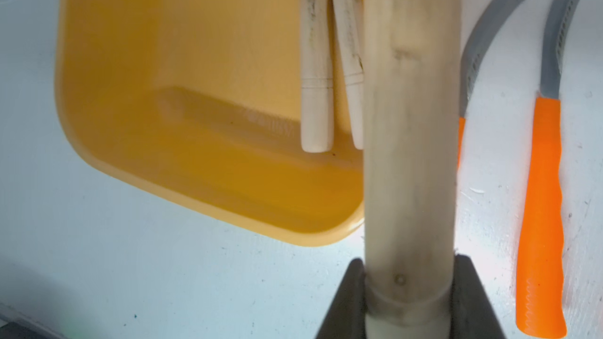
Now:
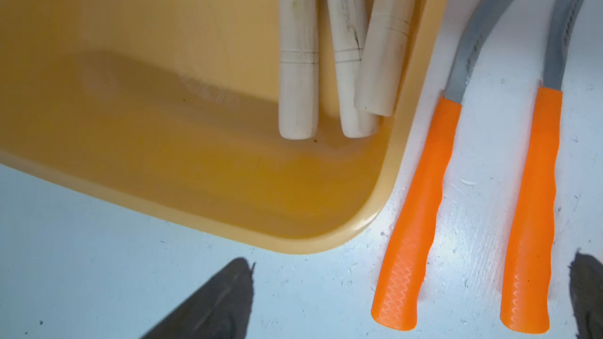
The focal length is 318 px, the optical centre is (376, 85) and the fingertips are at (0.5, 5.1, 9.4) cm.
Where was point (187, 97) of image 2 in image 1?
[234, 120]
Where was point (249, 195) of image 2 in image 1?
[277, 200]
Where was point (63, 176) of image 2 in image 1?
[151, 185]
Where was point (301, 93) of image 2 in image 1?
[318, 113]
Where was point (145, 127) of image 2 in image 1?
[203, 146]
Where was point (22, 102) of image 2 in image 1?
[119, 128]
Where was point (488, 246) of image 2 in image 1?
[502, 253]
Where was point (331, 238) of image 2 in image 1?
[335, 233]
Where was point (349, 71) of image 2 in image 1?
[356, 92]
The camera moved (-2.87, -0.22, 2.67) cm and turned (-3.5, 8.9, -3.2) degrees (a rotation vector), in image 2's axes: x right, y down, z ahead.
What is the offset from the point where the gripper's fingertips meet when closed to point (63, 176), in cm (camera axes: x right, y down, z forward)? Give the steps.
In image 1: (151, 185)
Lens distortion: small, but non-square pixels can throw off triangulation
Estimated depth ≈ 16.4 cm
Right of the camera ≈ -16.3 cm
Down from the camera ≈ 4.4 cm
Offset = (right, down, depth) − fingertips = (-16.3, 4.4, 16.4) − (0.5, 5.1, 9.4) = (-16.8, -0.7, 7.0) cm
Between the fingers? no
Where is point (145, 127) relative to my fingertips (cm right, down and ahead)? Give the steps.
In image 1: (203, 146)
Lens distortion: small
With the camera's turn undone = (203, 146) rotated by (3.5, -8.9, 3.2) degrees = (132, 119)
Disparity in x = 132 − 145 = -13 px
Pixels from centre = 132 − 376 = -244 px
Depth = (focal length × move right − pixels from centre × move ahead) ÷ disparity = (318 × (-2.87) − (-244) × 2.67) ÷ (-13) = (-912.66 − (-651.48)) ÷ (-13) = -261.18 ÷ (-13) = 20.1 cm
Right of the camera ≈ -14.7 cm
Down from the camera ≈ 2.5 cm
Offset = (right, down, depth) − fingertips = (-14.7, 2.5, 20.1) − (0.5, 5.1, 9.4) = (-15.2, -2.6, 10.7) cm
Between the fingers? no
